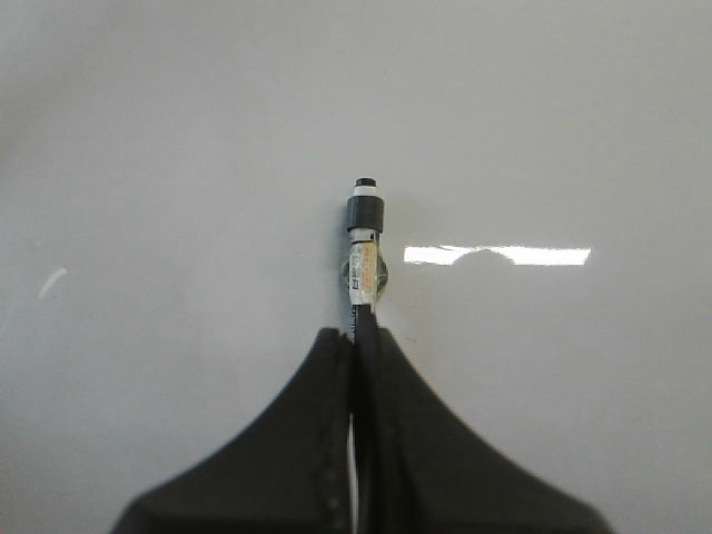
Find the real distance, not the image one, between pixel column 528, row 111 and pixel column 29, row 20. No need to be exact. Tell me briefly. They're about 14 in apart.
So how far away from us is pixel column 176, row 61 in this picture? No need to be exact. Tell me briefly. 15 in from the camera.
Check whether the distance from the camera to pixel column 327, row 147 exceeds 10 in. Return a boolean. True
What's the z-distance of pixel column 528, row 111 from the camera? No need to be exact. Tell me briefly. It's 15 in away.
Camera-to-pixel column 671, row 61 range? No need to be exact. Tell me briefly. Roughly 15 in from the viewpoint.
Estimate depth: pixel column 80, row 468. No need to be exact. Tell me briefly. Its depth is about 14 in.
